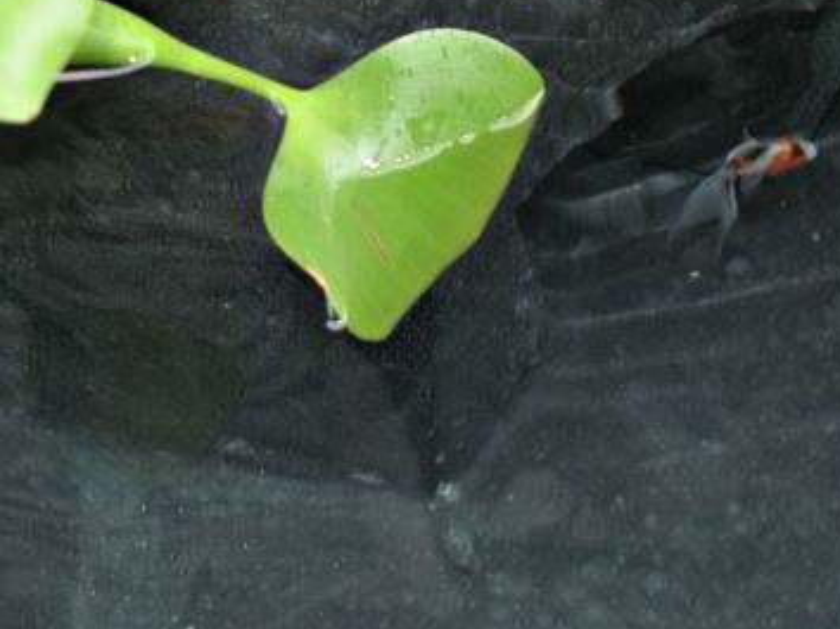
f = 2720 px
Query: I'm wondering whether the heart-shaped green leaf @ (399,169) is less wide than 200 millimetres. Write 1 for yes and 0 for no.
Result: 1
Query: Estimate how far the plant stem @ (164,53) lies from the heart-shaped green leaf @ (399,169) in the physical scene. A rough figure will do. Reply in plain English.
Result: Around 87 millimetres, point to point.
